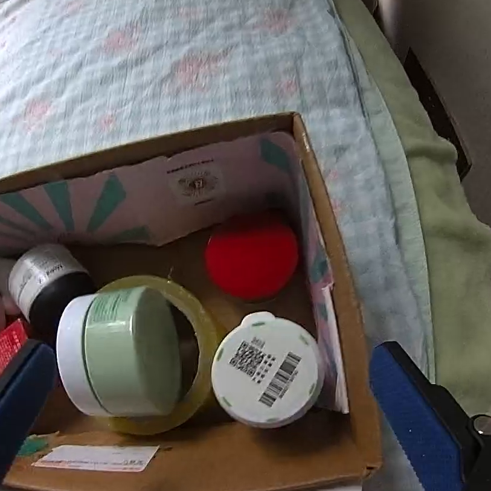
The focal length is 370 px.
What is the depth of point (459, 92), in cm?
40.8
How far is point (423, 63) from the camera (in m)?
0.493
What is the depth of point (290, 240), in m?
0.207
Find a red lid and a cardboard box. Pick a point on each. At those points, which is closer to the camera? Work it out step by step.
Red lid: pixel (254, 250), depth ≈ 20.8 cm
Cardboard box: pixel (210, 460), depth ≈ 15.1 cm
Depths: 15.1 < 20.8
Closer: cardboard box
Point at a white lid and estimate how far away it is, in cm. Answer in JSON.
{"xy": [267, 365], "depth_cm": 12.7}
